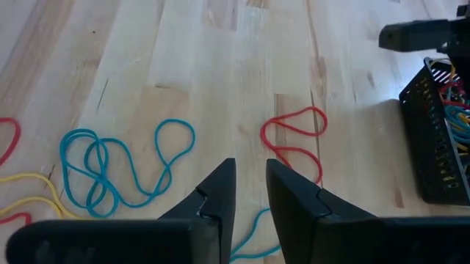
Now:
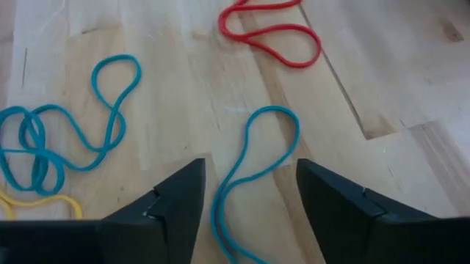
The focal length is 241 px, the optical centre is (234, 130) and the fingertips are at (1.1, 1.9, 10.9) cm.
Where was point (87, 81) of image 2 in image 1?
[151, 130]
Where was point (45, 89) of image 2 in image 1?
[114, 122]
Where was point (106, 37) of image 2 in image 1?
[174, 98]
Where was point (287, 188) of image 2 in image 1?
out of view
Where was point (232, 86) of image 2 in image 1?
[256, 181]
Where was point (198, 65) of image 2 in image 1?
[237, 155]
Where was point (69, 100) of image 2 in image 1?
[131, 140]
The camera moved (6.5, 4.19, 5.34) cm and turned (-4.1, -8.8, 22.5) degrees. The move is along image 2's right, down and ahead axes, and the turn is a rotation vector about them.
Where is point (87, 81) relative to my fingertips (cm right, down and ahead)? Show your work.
In image 1: (151, 130)
Lens distortion: small
With the camera's turn undone = (151, 130) rotated by (4.1, 8.8, -22.5) degrees = (193, 137)
Shift in x = 193 - 87 = 106 px
Pixels from centre = 193 - 234 = -41 px
Depth = (focal length * move right - pixels from centre * move ahead) / shift = (241 * 6.5 - (-41) * 5.34) / 106 = (1566.5 - (-218.94)) / 106 = 1785.44 / 106 = 16.8 cm
Right of the camera = (x - centre x) * depth / focal length = (87 - 234) * 16.8 / 241 = -10.2 cm
Down from the camera = (y - centre y) * depth / focal length = (81 - 130) * 16.8 / 241 = -3.4 cm
From the fingertips = (right, down, depth) - fingertips = (-10.2, -3.4, 16.8) - (1.1, 1.9, 10.9) = (-11.3, -5.3, 5.9) cm
Between the fingers? no
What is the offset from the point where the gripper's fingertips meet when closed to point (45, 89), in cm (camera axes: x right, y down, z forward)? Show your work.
In image 1: (114, 122)
Lens distortion: small
With the camera's turn undone = (114, 122) rotated by (4.1, 8.8, -22.5) degrees = (159, 143)
Shift in x = 159 - 45 = 114 px
Pixels from centre = 159 - 234 = -75 px
Depth = (focal length * move right - pixels from centre * move ahead) / shift = (241 * 6.5 - (-75) * 5.34) / 114 = (1566.5 - (-400.5)) / 114 = 1967 / 114 = 17.3 cm
Right of the camera: about -13.8 cm
Down from the camera: about -3.0 cm
From the fingertips = (right, down, depth) - fingertips = (-13.8, -3.0, 17.3) - (1.1, 1.9, 10.9) = (-14.9, -4.9, 6.4) cm
Between the fingers? no
